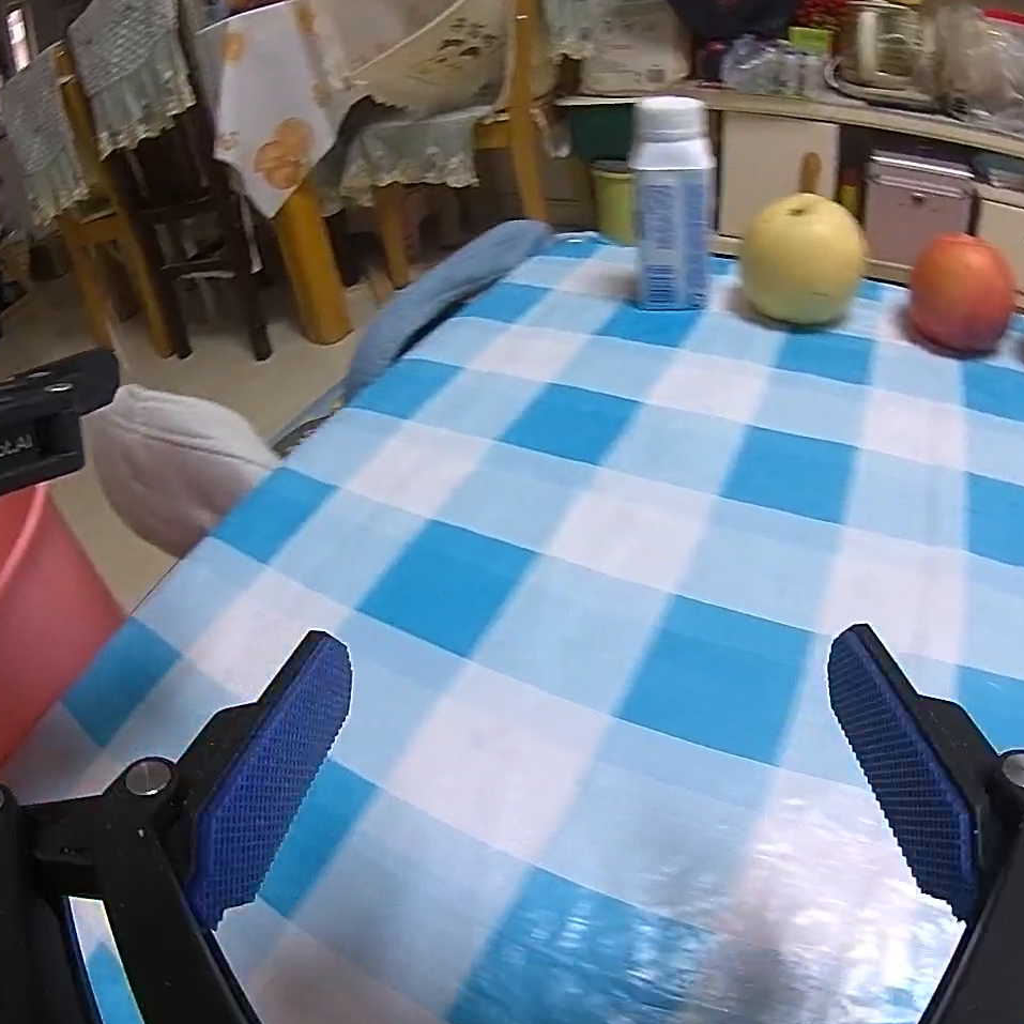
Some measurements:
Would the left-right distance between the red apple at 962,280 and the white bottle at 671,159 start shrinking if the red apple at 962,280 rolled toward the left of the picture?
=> Yes.
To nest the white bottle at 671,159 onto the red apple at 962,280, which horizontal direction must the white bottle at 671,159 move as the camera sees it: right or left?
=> Right.
